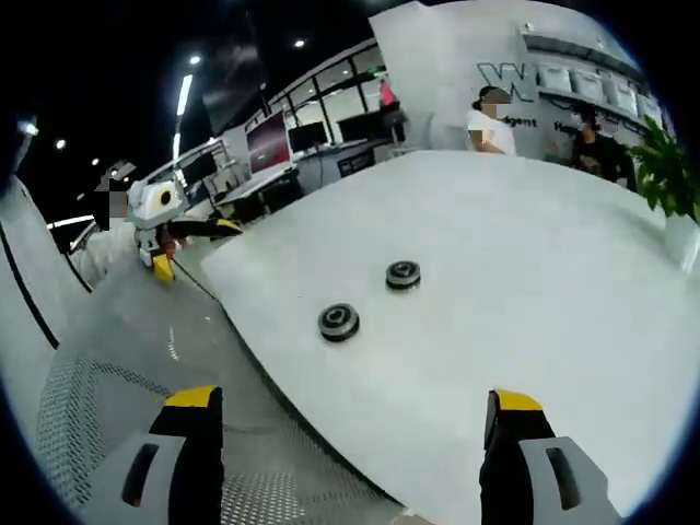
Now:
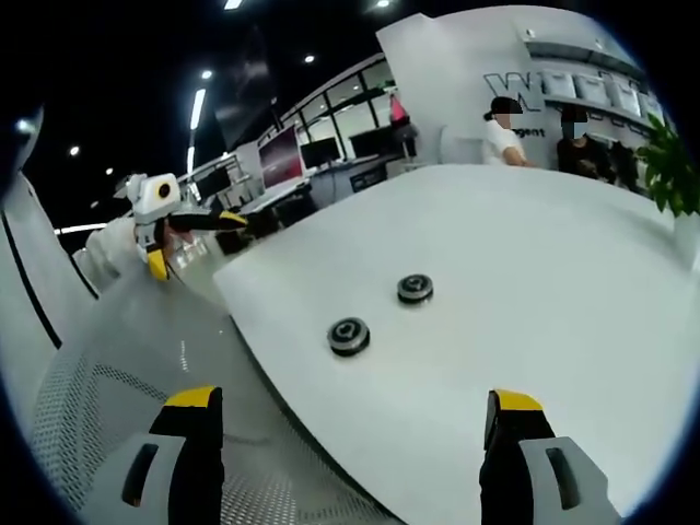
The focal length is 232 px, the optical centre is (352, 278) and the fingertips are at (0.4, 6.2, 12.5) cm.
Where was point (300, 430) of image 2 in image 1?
[294, 416]
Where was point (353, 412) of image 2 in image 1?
[346, 397]
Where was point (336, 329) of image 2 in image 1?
[326, 315]
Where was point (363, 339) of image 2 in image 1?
[352, 325]
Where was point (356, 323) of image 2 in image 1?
[345, 309]
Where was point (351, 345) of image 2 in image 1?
[341, 330]
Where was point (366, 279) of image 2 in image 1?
[355, 265]
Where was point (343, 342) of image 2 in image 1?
[334, 328]
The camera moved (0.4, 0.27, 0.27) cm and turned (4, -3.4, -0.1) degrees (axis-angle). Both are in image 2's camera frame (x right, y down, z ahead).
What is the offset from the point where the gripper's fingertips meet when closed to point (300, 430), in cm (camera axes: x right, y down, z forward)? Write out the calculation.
Match in image 1: (294, 416)
Lens distortion: too large to triangulate
Depth by eye ≈ 17.3 cm
Right of the camera ≈ -4.7 cm
Down from the camera ≈ 13.7 cm
Offset = (right, down, depth) - fingertips = (-4.7, 13.7, 17.3) - (0.4, 6.2, 12.5) = (-5.1, 7.5, 4.8) cm
Between the fingers? no
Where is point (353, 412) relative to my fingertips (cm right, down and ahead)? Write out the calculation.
Match in image 1: (346, 397)
Lens distortion: too large to triangulate
Depth by eye ≈ 17.1 cm
Right of the camera ≈ 0.1 cm
Down from the camera ≈ 11.3 cm
Offset = (right, down, depth) - fingertips = (0.1, 11.3, 17.1) - (0.4, 6.2, 12.5) = (-0.3, 5.1, 4.6) cm
Between the fingers? no
